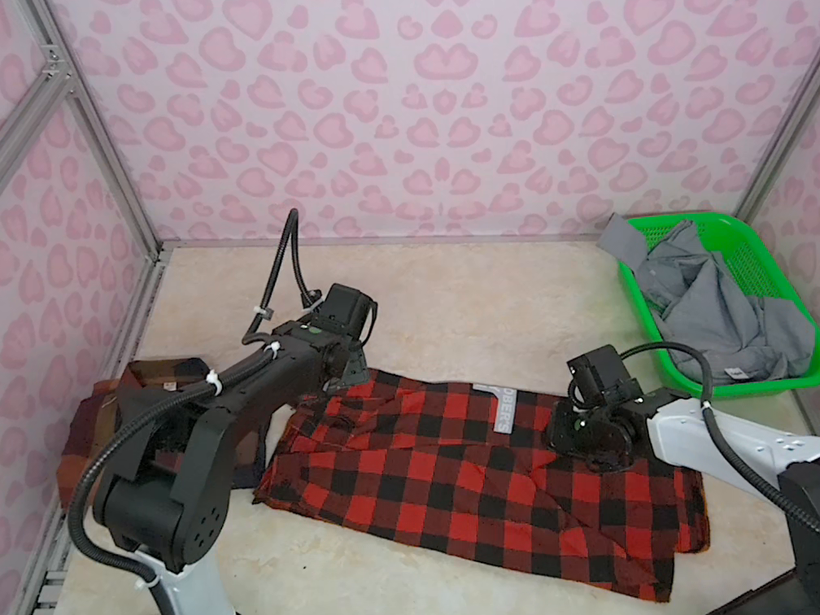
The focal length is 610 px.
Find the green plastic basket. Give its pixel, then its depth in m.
(723, 235), 1.134 m
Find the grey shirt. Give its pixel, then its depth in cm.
(717, 332), 103.8 cm
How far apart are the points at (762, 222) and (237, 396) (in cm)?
107.2
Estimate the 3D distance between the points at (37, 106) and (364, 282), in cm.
58.8
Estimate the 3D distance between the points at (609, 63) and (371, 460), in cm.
73.4
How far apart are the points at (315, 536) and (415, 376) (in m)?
0.302
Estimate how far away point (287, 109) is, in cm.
104.1
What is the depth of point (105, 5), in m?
0.902
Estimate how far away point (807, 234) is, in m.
1.054
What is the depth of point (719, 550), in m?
0.837
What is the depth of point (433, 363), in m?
1.043
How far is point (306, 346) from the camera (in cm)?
66.6
